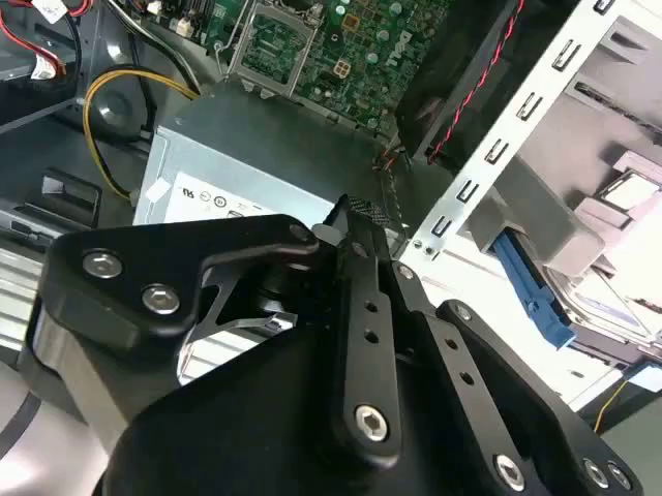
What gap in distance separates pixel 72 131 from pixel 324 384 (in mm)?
355

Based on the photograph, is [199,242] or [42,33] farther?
[42,33]

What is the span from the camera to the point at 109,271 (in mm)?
72

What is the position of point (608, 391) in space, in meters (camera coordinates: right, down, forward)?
(1.183, 0.615, 1.715)

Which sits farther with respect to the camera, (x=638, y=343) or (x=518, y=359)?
(x=638, y=343)

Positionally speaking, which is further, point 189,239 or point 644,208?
point 644,208

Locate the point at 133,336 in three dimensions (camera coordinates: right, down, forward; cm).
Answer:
(-3.1, 1.5, 6.6)

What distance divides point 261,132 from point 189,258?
0.586 feet

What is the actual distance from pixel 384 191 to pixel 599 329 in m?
0.167

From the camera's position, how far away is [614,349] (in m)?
0.269

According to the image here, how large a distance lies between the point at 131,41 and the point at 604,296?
414mm

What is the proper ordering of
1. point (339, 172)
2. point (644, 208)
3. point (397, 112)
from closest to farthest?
point (339, 172)
point (397, 112)
point (644, 208)

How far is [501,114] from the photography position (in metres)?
0.173

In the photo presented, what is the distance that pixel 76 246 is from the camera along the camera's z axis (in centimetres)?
7.4

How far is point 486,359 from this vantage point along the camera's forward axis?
0.103 m

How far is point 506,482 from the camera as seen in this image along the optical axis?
0.203 feet

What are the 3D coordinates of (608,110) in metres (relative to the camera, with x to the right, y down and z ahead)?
(0.226, -0.110, 0.328)

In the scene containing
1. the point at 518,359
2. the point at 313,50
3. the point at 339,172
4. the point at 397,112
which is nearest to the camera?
the point at 518,359

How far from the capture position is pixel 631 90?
0.318m

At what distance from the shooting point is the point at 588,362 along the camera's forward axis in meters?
0.494

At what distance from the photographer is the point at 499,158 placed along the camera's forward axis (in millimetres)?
183

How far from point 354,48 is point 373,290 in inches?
10.02

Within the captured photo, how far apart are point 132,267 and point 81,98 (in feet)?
1.072
